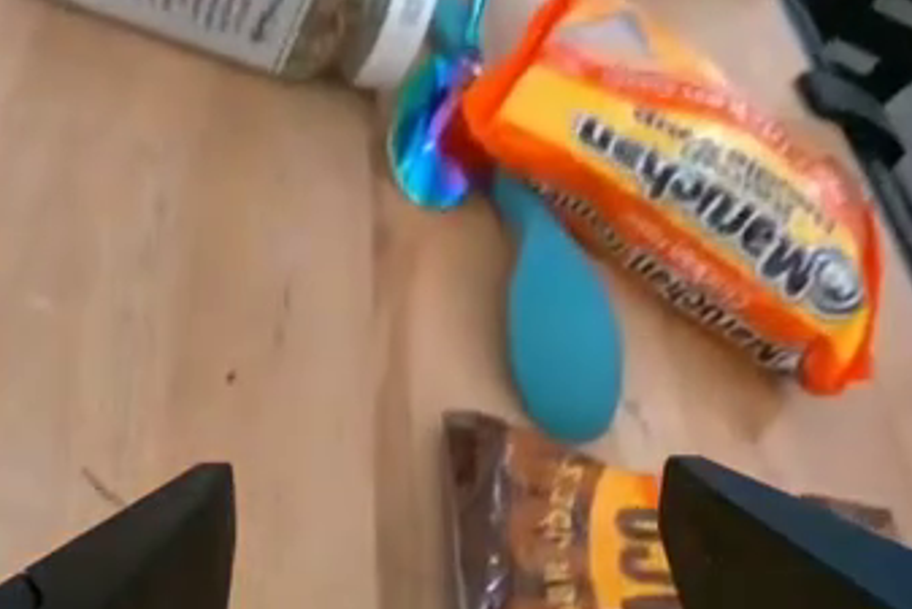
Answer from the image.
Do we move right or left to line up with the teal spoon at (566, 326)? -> Right, no doubt.
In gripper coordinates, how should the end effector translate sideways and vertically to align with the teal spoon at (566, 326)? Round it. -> Shift 4 cm to the right and 2 cm down.
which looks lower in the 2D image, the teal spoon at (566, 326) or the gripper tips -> In the 2D image, the gripper tips appear lower than the teal spoon at (566, 326).
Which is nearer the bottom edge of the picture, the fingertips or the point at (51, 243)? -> The fingertips are closer to the bottom edge than the point at (51, 243).
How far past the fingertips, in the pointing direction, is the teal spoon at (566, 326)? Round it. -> The teal spoon at (566, 326) is 12 cm ahead.
